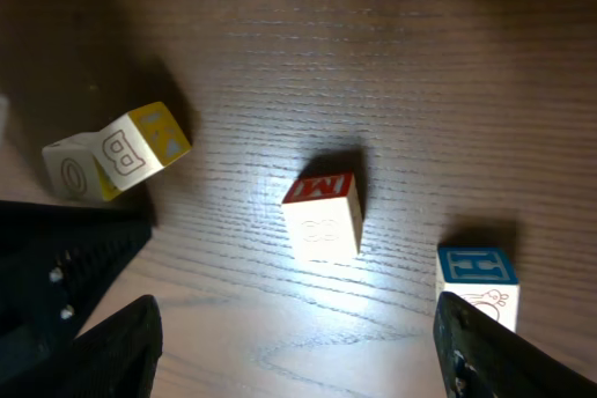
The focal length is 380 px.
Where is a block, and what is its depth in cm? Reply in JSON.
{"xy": [321, 207], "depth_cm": 16.3}
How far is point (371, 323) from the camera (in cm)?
21.8
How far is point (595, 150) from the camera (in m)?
0.156
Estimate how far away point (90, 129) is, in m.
0.212
